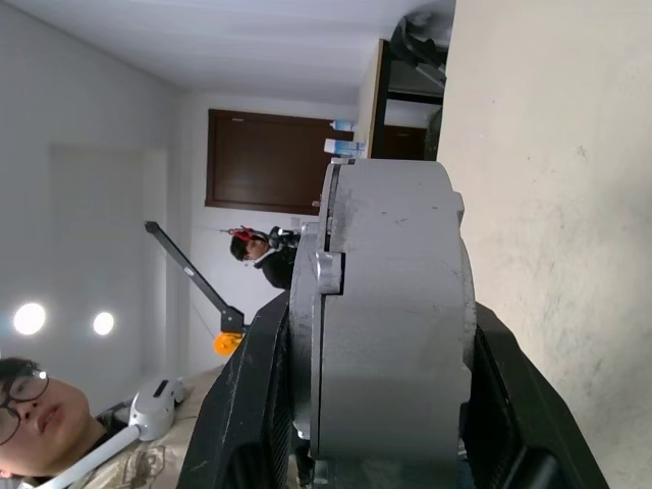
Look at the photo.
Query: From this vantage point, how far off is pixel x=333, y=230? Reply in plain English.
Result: Pixel x=333, y=230 appears at a camera distance of 7.7 cm.
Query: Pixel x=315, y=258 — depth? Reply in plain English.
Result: Looking through the camera, pixel x=315, y=258 is about 7.9 cm away.
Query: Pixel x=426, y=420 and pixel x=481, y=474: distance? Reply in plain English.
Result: Between pixel x=426, y=420 and pixel x=481, y=474, the distance is 1.2 cm.
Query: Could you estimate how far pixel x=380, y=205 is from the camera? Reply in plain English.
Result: Judging by eye, pixel x=380, y=205 is 8.2 cm from the camera.
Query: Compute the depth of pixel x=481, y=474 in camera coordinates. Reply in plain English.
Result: Measured from the camera, pixel x=481, y=474 is 6.6 cm away.
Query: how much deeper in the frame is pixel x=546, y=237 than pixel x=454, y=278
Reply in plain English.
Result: Compared with pixel x=454, y=278, pixel x=546, y=237 is farther from the lens by 25.7 cm.
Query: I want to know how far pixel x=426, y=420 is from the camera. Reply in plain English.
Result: In camera coordinates, pixel x=426, y=420 has a depth of 6.8 cm.
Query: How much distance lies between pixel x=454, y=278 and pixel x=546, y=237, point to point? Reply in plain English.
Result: Pixel x=454, y=278 and pixel x=546, y=237 sit about 30.3 cm from each other.
